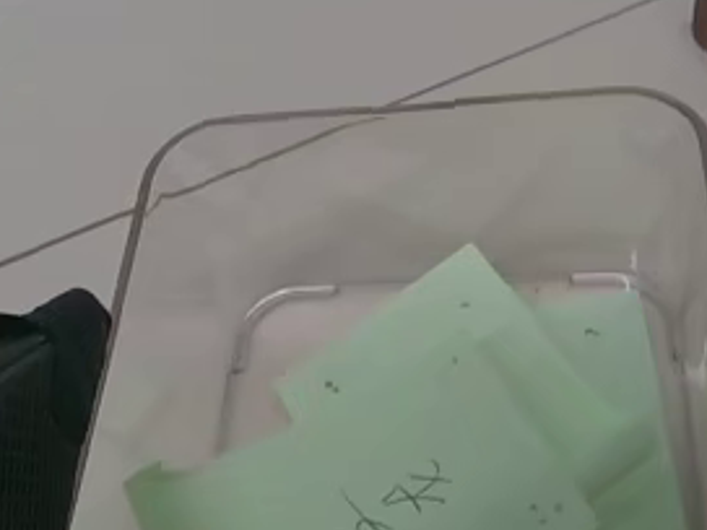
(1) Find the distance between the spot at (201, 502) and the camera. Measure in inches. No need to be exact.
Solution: About 7 inches
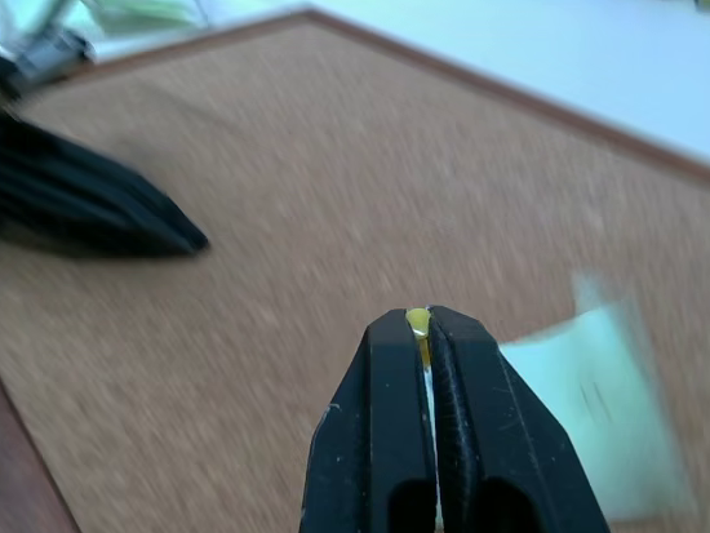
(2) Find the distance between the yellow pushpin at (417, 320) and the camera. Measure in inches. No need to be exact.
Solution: About 4 inches
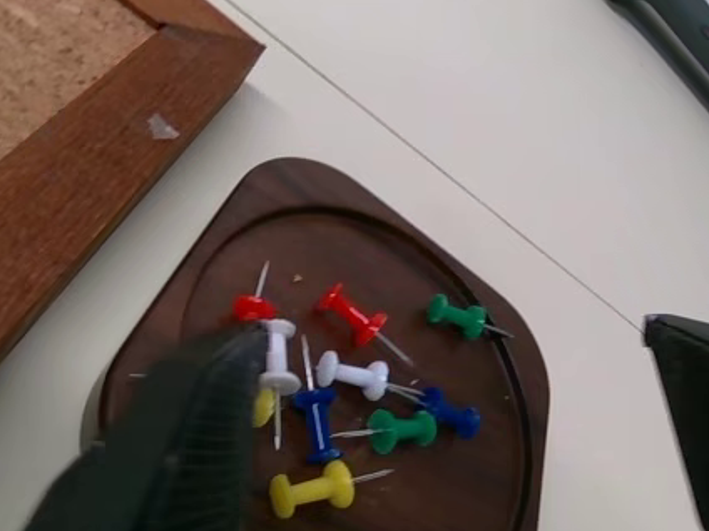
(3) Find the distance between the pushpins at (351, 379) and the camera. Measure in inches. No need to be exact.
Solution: About 6 inches
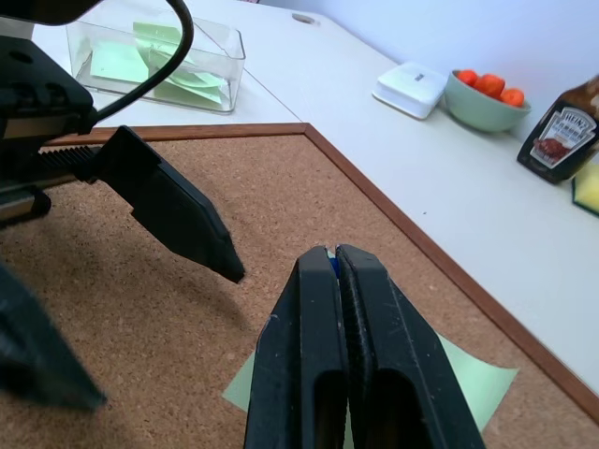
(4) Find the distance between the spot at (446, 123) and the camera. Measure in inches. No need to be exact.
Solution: About 21 inches
